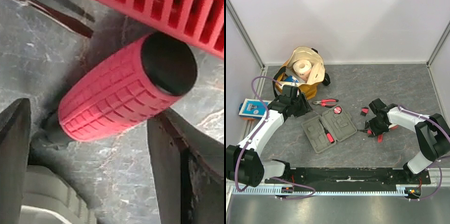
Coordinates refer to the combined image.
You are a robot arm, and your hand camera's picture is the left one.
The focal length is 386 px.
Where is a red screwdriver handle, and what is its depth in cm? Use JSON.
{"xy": [120, 92], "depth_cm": 10.8}
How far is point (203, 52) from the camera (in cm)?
12.0
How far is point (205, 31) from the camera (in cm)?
9.4
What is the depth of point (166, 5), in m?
0.085
